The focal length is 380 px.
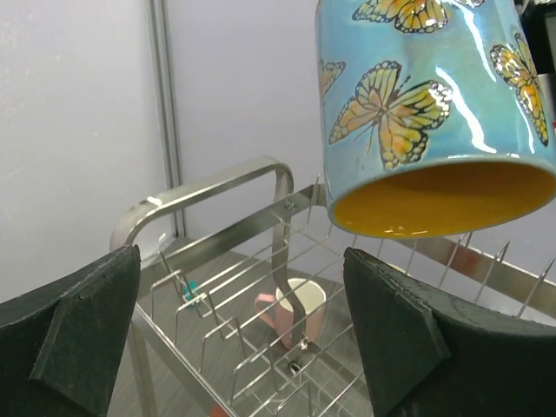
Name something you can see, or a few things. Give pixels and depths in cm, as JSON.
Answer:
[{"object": "cup", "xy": [427, 104], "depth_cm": 13.0}]

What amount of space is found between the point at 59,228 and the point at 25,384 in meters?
0.649

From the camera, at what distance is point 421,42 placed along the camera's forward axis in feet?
0.448

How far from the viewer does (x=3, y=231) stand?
1.734 ft

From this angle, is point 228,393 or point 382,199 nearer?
point 382,199

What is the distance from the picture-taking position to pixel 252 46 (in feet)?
2.292

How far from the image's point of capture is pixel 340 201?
159 millimetres

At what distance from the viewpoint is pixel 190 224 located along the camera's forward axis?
0.972m

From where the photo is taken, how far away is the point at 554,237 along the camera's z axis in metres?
0.671

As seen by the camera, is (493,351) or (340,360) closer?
(493,351)

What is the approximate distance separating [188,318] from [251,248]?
10.22 inches

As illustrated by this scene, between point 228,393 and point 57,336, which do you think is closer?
point 57,336

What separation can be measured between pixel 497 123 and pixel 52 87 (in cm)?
62.7

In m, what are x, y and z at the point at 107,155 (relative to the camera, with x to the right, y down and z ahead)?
(-0.328, -0.103, 0.695)

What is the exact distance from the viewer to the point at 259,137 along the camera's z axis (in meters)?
0.781

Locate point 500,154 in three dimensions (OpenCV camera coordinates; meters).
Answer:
(0.069, -0.017, 0.122)

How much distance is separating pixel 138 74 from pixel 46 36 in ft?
0.683

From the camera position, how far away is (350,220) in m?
0.177
